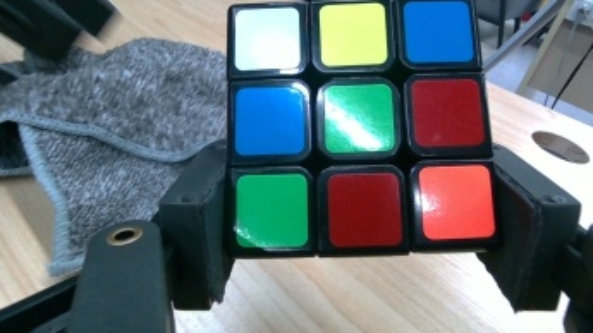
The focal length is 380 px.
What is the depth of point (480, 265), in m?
0.199
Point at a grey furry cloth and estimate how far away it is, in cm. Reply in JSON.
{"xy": [95, 121], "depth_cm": 18.6}
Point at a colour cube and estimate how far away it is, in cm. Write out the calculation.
Position in the image: (360, 167)
Opposite edges: (228, 130), (489, 124)
Span in pixels = sqrt((489 - 228)**2 + (130 - 124)**2) = 261 px
Actual span ~ 5.8 cm
Distance = focal length * actual span / span in pixels = 380 * 5.8 / 261 = 8.4 cm
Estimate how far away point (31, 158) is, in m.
0.170
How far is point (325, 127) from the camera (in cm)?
8.3
